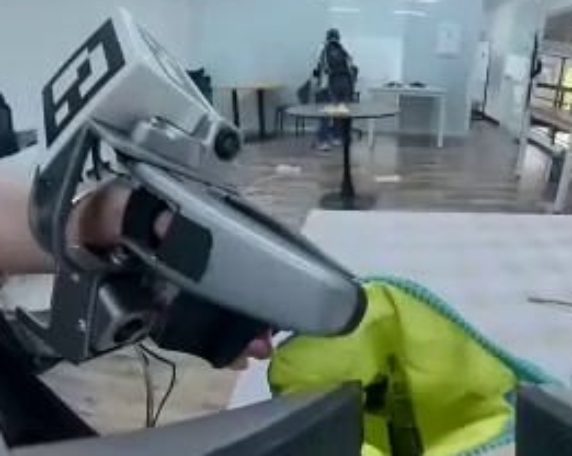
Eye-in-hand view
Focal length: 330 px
Depth to the spot at x=494, y=200, please.
A) 1758.1 centimeters B) 249.6 centimeters C) 917.2 centimeters D) 478.5 centimeters
B
Which has the larger depth value, the spot at x=384, y=343 or the spot at x=342, y=452?
A) the spot at x=342, y=452 B) the spot at x=384, y=343
B
Estimate how far from the lens the pencil pouch at x=428, y=391 is.
A) 19.8 centimeters B) 11.0 centimeters
B
Farther one, the spot at x=198, y=101 or the spot at x=456, y=397?
A) the spot at x=456, y=397 B) the spot at x=198, y=101
B
